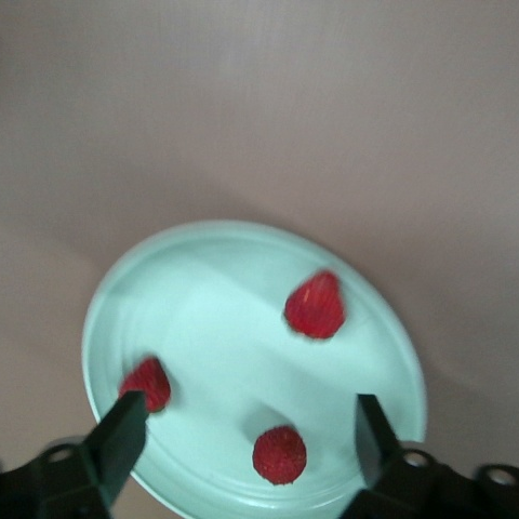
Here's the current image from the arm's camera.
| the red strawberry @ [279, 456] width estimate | 31mm. |
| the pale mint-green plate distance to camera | 250mm. |
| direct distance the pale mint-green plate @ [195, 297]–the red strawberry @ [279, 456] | 105mm. |
